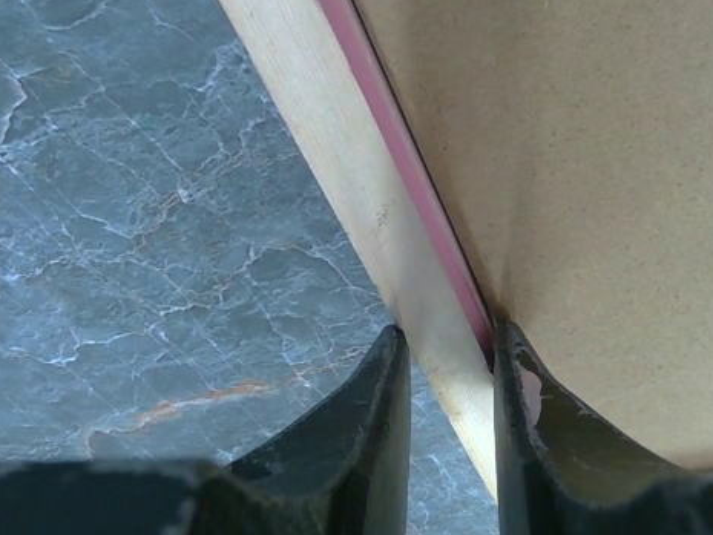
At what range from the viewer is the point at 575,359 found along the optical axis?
6.18 inches

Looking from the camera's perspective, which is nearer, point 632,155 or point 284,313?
point 632,155

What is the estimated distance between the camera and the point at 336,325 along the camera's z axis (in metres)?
0.172

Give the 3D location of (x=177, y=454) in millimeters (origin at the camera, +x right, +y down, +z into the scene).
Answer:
(-57, 61, 227)

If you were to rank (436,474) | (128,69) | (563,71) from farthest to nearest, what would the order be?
1. (128,69)
2. (563,71)
3. (436,474)

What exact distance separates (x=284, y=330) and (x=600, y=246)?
84 mm

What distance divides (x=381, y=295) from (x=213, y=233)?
0.043 metres

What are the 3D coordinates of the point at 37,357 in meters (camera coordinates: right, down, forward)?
(-0.091, 0.026, 0.209)

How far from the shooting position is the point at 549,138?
0.408 ft

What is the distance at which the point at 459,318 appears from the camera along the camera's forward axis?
0.478 ft

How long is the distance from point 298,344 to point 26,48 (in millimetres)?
90

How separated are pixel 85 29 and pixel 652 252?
0.122 metres

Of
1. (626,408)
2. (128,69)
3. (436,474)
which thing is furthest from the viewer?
(626,408)

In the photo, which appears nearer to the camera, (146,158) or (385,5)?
(385,5)

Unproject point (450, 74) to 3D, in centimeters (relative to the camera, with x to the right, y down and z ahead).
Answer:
(1.8, -3.6, 12.2)

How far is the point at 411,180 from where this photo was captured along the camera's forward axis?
13.3cm

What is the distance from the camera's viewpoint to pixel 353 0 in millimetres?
119

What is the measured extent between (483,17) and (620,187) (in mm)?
43

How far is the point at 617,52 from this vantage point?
111 millimetres

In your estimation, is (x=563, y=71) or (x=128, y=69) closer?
(x=563, y=71)

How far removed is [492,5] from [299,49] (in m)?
0.035

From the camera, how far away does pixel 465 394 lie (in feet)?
0.324

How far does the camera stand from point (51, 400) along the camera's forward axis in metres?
0.222
